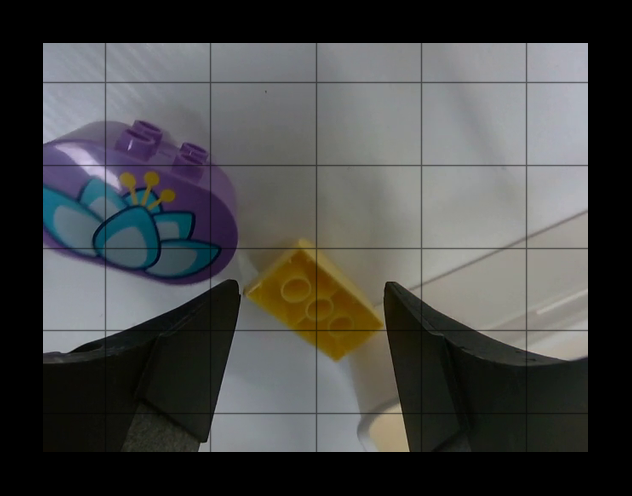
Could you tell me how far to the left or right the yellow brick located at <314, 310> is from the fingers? Estimate: 0.2 centimetres to the right.
